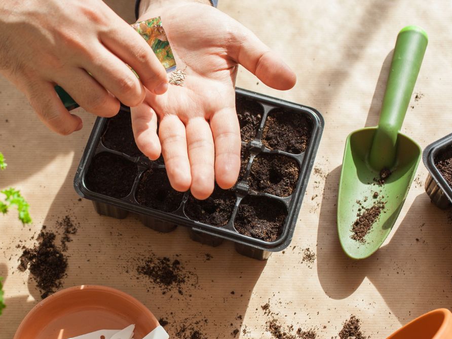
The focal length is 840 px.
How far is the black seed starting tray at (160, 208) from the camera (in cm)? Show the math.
Edge pixels: (92, 128), (305, 189)
Physical size ≈ 19.0 cm
Apparent size = √((305 - 92)² + (189 - 128)²) = 222 px
Distance from the camera = focal length · physical size / apparent size = 840 · 19.0 / 222 = 71.9 cm
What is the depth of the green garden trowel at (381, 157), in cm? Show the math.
Edge pixels: (414, 26), (355, 258)
Physical size ≈ 21.4 cm
Apparent size = √((414 - 355)² + (258 - 26)²) = 239 px
Distance from the camera = focal length · physical size / apparent size = 840 · 21.4 / 239 = 75.2 cm
